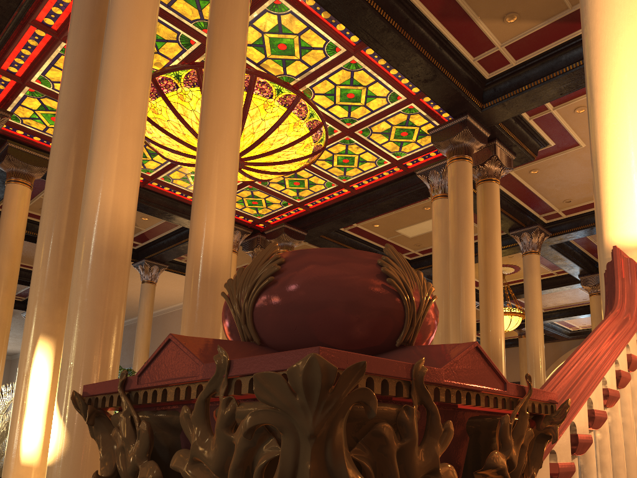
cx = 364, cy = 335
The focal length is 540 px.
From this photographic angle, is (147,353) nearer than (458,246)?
No

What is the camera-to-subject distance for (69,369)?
3.42 meters

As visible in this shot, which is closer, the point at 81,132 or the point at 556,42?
the point at 81,132

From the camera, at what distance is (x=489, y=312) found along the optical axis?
309 inches

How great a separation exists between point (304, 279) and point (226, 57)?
185 inches

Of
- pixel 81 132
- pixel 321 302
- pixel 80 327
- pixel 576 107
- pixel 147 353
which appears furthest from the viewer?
pixel 147 353

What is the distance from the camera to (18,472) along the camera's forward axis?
3816 mm

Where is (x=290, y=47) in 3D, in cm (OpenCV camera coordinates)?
(-92, -355, 667)

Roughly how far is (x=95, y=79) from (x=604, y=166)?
13.9 feet

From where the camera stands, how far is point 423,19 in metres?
6.21

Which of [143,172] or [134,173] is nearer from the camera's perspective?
[134,173]

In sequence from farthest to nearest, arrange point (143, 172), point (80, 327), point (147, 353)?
point (147, 353), point (143, 172), point (80, 327)

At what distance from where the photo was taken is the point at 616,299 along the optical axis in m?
1.90

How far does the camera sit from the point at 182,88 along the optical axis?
710 centimetres

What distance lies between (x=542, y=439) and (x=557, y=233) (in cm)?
1201

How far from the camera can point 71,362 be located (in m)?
3.42

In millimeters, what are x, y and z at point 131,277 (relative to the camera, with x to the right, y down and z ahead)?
(-6946, -1734, 16310)

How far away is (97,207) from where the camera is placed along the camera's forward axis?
3633 millimetres

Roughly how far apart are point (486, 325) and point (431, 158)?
326 cm

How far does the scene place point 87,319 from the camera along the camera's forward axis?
3478mm

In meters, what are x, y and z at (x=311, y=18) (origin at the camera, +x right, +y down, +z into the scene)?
(-0.62, -3.60, 6.16)

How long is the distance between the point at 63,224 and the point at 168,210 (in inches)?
271

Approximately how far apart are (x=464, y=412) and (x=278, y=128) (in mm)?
7827
